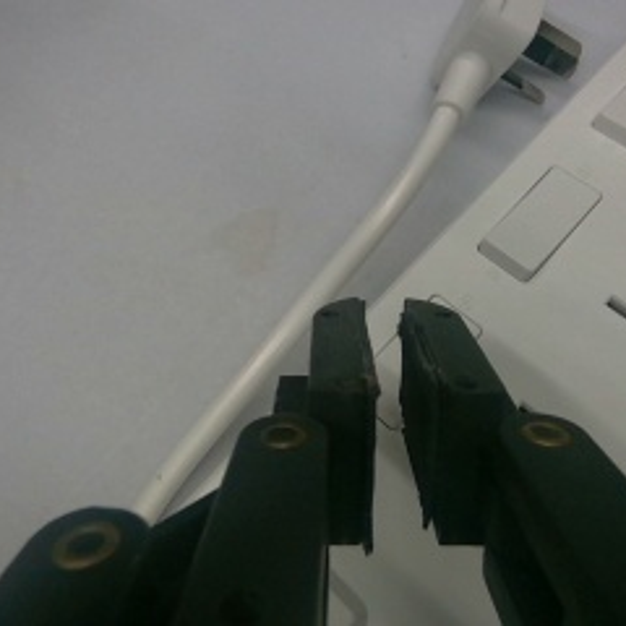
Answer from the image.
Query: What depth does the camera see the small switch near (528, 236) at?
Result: 13.0 centimetres
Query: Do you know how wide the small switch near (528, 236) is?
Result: 1.3 centimetres
